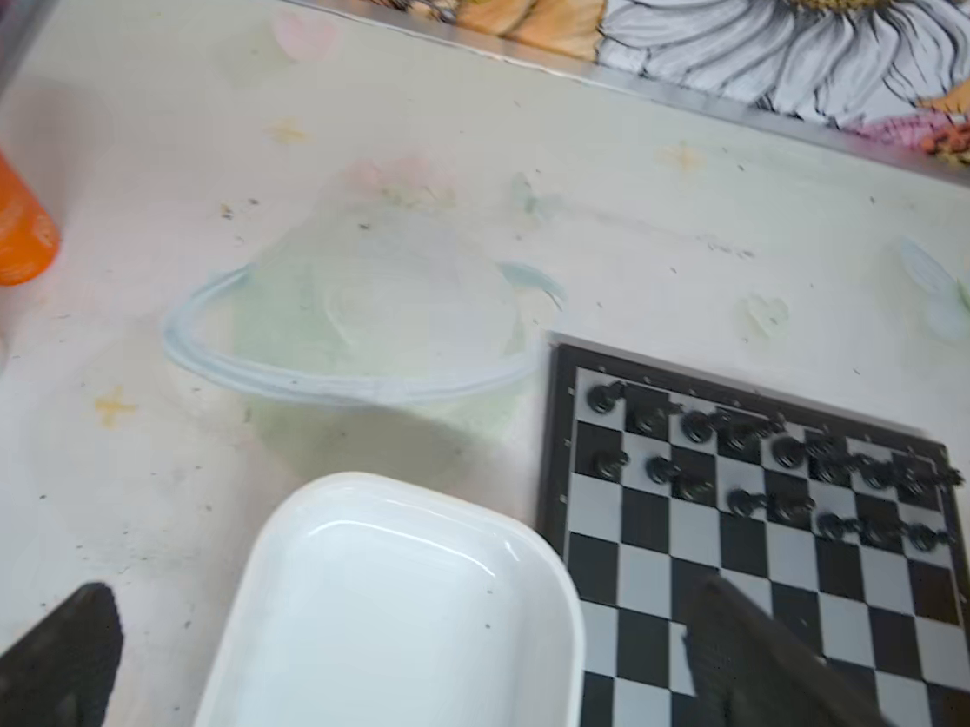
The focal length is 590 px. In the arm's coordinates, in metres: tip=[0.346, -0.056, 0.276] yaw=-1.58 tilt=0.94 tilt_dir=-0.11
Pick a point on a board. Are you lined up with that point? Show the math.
Board: at (866, 595)
Spot straight below the gripper: (332, 609)
Offset right in the picture: about 0.324 m
Offset up in the picture: about 0.005 m
Picture right, in the arm's axes = (cos(yaw), sin(yaw)) = (cos(-1.58), sin(-1.58)) = (-0.009, -1.000)
Picture up, in the arm's axes = (-sin(yaw), cos(yaw)) = (1.000, -0.009)
Move = offset right * picture right + offset up * picture up = 0.324 * (-0.009, -1.000) + 0.005 * (1.000, -0.009) = (0.002, -0.324) m
Target = tip + move = (0.346, -0.056) + (0.002, -0.324) = (0.348, -0.380) m
Length of the move = sqrt(0.002^2 + (-0.324)^2) = 0.324 m
Lined up (within 0.02 m)? 0.324 >= 0.02, so no
